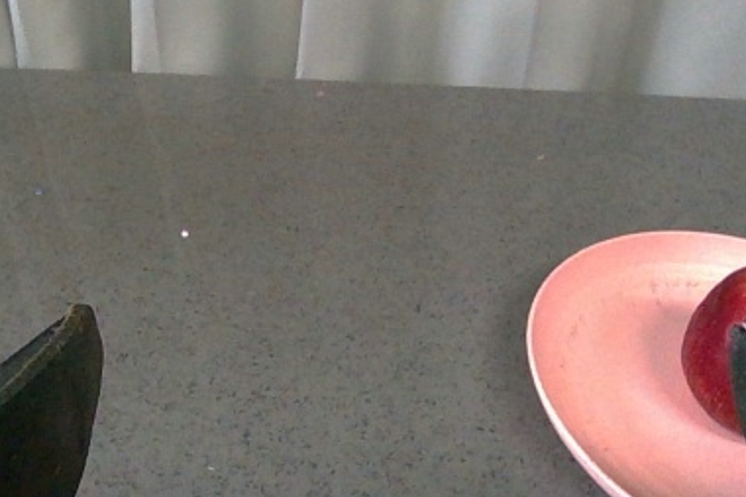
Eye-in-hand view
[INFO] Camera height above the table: 30.9 cm.
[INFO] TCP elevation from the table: 23.8 cm.
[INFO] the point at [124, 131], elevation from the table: 0.0 cm.
